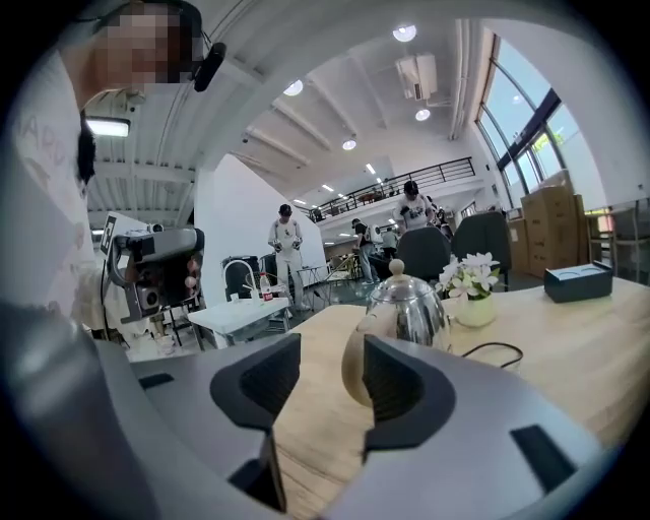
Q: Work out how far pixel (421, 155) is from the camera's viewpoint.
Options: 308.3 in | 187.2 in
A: 187.2 in
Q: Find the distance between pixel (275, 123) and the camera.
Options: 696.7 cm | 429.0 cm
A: 429.0 cm
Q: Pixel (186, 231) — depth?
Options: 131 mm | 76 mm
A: 131 mm
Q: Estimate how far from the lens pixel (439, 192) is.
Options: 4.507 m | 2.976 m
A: 4.507 m
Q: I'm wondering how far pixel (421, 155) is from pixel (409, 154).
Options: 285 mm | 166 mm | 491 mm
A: 491 mm
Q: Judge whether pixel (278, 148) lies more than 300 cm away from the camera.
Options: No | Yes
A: Yes
